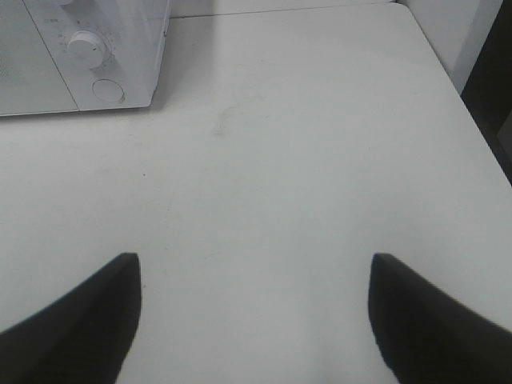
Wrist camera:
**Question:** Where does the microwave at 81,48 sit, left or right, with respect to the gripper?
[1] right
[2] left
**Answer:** 2

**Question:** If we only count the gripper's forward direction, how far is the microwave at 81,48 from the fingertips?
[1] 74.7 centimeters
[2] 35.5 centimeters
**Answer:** 2

